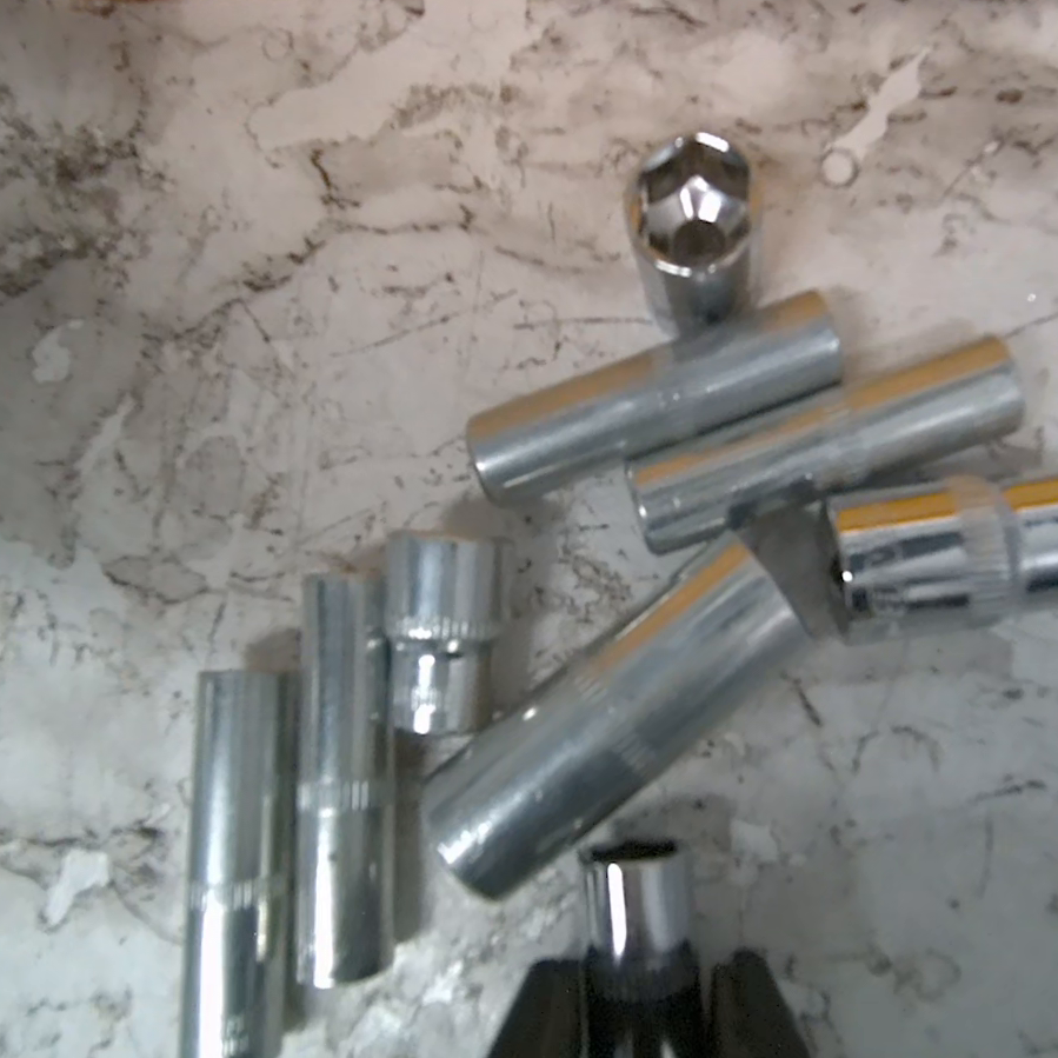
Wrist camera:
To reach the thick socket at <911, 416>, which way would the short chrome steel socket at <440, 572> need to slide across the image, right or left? right
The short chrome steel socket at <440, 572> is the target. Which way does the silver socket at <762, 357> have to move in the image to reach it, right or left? left
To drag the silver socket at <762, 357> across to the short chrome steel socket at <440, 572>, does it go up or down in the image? down
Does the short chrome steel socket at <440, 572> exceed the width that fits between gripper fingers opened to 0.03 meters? no
